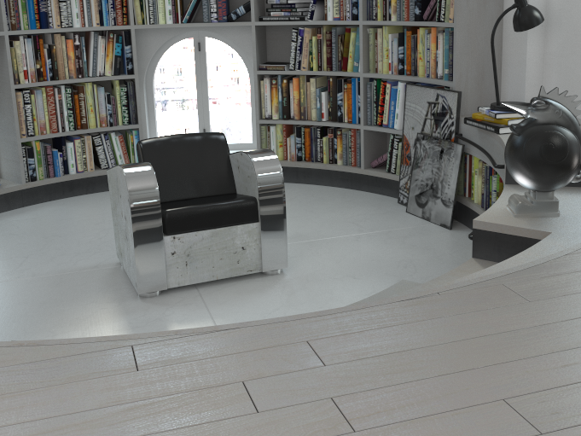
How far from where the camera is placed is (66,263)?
4.46 m

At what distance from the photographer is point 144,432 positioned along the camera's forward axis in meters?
1.47

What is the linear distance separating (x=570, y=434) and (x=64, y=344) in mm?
1147

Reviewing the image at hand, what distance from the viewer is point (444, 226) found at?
4.84 m

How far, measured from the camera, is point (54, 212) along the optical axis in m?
5.52

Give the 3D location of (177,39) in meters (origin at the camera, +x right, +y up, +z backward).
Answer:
(-0.95, 1.50, -6.31)

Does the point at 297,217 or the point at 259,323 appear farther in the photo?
the point at 297,217

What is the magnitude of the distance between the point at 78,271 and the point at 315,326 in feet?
9.01

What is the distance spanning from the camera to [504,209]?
3.38 m

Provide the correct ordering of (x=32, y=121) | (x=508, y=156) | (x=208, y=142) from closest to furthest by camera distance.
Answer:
(x=508, y=156), (x=208, y=142), (x=32, y=121)

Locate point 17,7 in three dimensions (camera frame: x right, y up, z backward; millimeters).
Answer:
(-1965, 1518, -5432)

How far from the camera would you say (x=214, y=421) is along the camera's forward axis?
1.49m

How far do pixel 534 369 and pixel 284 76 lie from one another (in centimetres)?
463

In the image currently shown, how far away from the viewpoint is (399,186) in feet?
17.7

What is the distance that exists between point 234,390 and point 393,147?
408 centimetres

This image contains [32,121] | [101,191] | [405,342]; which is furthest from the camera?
[101,191]

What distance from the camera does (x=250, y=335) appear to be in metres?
1.85

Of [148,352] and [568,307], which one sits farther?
[568,307]

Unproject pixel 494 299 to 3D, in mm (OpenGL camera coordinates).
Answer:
(538, -215, -1994)

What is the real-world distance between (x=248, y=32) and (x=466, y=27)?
2.12 meters

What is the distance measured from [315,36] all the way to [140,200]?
2573 millimetres

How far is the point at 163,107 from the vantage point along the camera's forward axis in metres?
30.2

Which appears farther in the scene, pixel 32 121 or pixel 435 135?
pixel 32 121
